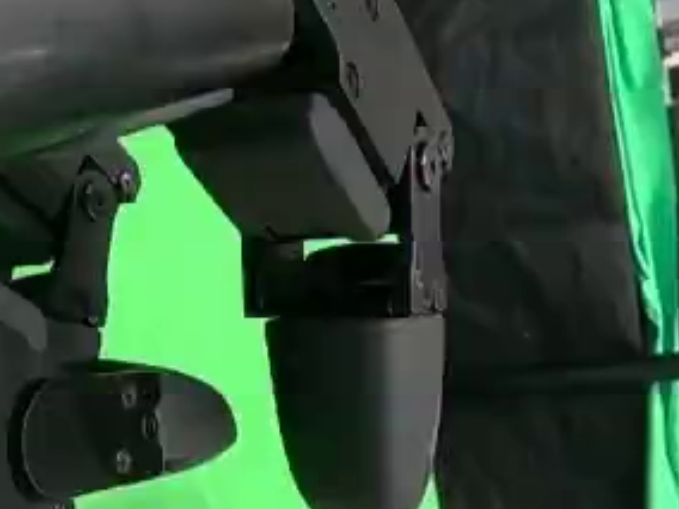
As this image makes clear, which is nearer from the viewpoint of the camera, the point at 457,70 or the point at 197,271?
the point at 197,271

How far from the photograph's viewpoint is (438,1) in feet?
2.853

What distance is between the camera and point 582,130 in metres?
0.842

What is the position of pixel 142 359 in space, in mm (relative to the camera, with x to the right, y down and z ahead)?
(-61, 33, 291)

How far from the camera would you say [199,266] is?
1.098 ft

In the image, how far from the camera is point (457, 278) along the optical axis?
2.911 ft

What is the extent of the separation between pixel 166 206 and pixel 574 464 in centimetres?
62.9

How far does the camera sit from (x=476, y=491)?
888 mm

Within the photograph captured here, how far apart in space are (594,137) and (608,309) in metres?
0.152

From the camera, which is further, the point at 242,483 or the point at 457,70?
the point at 457,70

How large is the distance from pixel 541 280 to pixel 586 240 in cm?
5.4

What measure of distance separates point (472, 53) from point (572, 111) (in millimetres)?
104

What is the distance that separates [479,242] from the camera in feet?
2.882

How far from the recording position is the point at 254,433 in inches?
13.69

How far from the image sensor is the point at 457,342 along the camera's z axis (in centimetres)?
89.0

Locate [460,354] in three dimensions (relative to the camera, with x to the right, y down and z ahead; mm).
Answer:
(113, 96, 890)

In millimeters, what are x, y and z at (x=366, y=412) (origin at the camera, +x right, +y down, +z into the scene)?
(5, 27, 158)

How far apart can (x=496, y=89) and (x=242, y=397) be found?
582 mm

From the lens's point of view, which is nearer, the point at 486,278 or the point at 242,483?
the point at 242,483

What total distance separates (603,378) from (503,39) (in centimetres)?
31.3

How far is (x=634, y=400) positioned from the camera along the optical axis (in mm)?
826
